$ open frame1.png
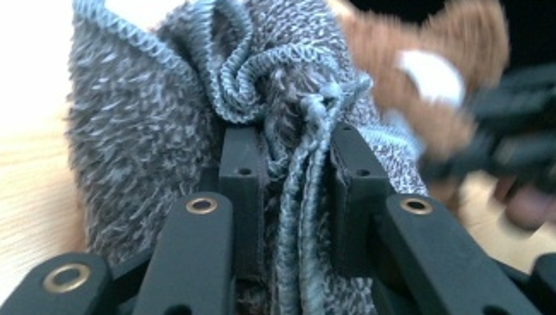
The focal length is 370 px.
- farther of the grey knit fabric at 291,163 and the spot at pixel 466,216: spot at pixel 466,216
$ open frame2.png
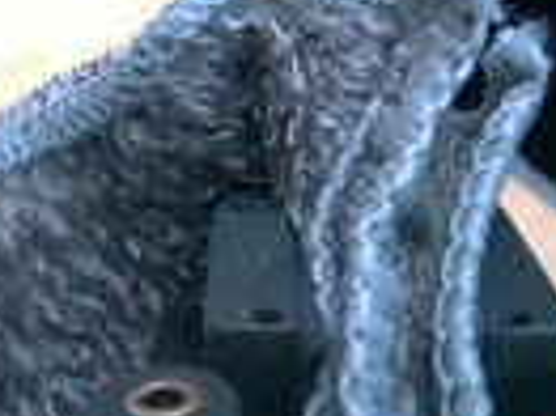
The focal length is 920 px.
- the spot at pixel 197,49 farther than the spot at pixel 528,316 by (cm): 4
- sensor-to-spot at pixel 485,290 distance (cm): 9
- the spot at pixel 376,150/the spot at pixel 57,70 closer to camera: spot at pixel 376,150
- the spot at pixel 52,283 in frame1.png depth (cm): 6
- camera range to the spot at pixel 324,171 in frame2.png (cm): 10
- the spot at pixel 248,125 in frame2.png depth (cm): 13
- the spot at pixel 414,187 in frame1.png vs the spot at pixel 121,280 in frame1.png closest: spot at pixel 121,280 in frame1.png
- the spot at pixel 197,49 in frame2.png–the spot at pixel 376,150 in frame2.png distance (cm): 3
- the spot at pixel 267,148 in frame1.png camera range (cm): 10
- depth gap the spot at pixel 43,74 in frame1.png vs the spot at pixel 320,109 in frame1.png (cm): 14
